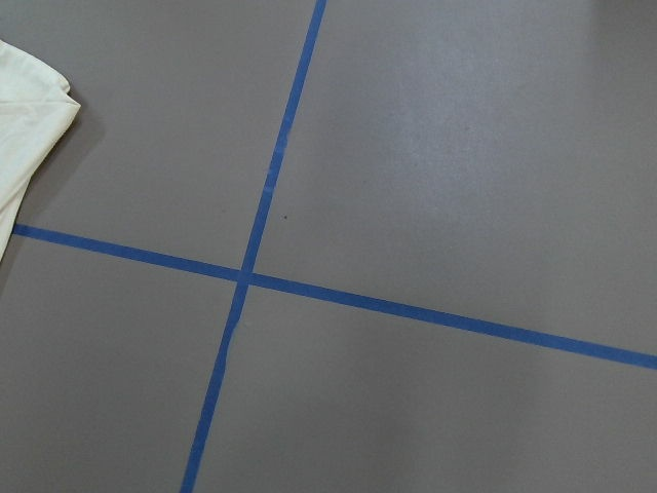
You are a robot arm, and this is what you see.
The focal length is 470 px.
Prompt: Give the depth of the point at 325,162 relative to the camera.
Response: About 412 millimeters

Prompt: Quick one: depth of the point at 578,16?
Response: About 429 millimeters

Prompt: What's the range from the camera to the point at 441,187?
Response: About 398 millimeters

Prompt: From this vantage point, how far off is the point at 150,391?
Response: About 374 millimeters

